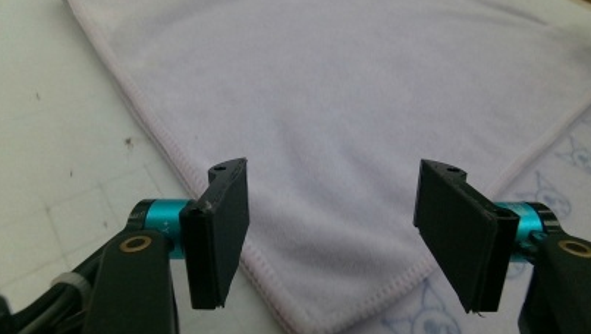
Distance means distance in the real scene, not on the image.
(1) Determine the distance from the spot at pixel <122, 226> to the spot at pixel <392, 238>. Reply in plain English.
Solution: Roughly 114 millimetres.
(2) i need the depth for the spot at pixel <392, 238>
Reply in plain English.
Solution: That's 142 millimetres.
(3) Depth ordering question: the spot at pixel <506, 22> in front of the spot at pixel <122, 199> relative to the camera? Write 1 for yes and 0 for no.
Solution: 0
